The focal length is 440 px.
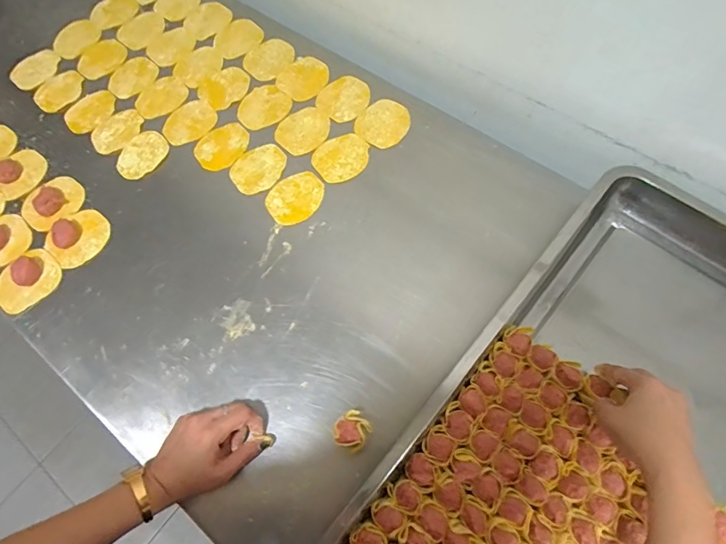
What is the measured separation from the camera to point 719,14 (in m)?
0.43

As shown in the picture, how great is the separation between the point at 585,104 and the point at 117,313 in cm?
64.1

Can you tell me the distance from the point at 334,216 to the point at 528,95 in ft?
1.01

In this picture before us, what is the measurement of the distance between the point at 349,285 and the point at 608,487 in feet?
1.12

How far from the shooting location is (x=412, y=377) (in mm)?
511

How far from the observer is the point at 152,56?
2.318ft

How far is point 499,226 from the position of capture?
567 millimetres

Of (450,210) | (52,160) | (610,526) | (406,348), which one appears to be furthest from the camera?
(52,160)

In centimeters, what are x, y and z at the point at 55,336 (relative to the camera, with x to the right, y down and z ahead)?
(-38.3, 8.1, 53.9)

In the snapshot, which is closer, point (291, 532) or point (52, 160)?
point (291, 532)

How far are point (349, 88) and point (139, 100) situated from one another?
1.081ft

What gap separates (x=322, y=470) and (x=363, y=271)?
236 mm

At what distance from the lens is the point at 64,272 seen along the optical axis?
577 mm

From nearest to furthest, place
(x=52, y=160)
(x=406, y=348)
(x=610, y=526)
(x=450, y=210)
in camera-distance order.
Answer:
(x=610, y=526), (x=406, y=348), (x=450, y=210), (x=52, y=160)

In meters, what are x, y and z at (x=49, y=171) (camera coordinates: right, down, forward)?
(-0.461, -0.148, 0.632)

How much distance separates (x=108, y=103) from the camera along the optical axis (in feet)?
2.22

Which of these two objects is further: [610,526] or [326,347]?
[326,347]

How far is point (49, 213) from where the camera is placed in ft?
1.98

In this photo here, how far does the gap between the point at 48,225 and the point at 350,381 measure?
0.47m

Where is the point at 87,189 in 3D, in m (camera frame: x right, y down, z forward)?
(-0.395, -0.118, 0.620)

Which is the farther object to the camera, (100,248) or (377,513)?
(100,248)

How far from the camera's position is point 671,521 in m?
0.32

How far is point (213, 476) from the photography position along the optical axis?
45.0 centimetres
